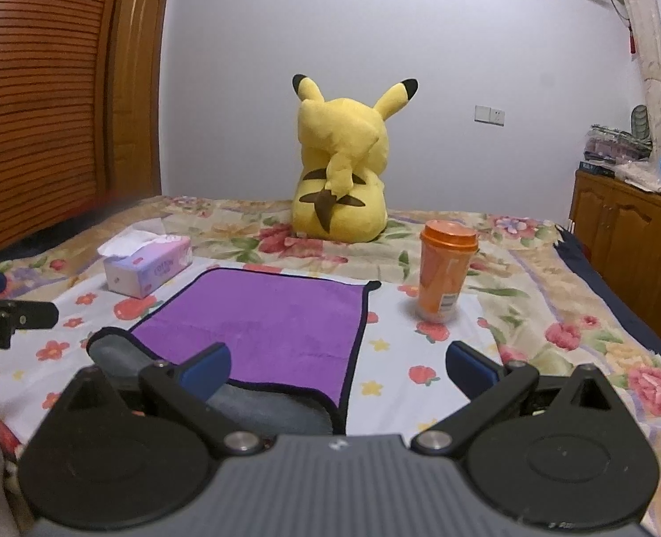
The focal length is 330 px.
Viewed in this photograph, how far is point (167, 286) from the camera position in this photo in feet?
1.679

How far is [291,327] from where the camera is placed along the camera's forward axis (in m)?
0.421

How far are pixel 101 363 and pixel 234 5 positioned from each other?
2.038 m

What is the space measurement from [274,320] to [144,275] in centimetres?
22.9

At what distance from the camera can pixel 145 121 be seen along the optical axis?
1.634 metres

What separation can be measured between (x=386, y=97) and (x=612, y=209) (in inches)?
48.79

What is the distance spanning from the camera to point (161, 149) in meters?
1.861

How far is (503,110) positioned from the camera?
143.1 cm

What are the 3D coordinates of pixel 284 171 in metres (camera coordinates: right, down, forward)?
(-0.265, -0.550, 1.799)

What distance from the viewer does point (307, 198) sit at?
76.9 centimetres

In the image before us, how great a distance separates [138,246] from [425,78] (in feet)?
5.220

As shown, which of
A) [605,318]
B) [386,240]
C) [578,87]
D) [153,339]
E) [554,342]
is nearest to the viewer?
[153,339]

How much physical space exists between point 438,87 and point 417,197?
0.626 metres

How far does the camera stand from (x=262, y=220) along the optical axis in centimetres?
94.0

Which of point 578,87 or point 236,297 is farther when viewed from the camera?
point 578,87

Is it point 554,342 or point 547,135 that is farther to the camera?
point 547,135

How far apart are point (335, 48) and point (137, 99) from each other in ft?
3.885

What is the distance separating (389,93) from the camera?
78.2 centimetres

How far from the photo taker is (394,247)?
30.04 inches

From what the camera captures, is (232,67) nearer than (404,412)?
No

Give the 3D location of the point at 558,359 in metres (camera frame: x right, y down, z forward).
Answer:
(0.330, 0.133, 0.377)

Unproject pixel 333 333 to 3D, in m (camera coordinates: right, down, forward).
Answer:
(0.003, 0.083, 0.415)

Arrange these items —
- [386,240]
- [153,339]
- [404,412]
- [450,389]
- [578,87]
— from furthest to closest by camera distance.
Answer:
[578,87] → [386,240] → [153,339] → [450,389] → [404,412]
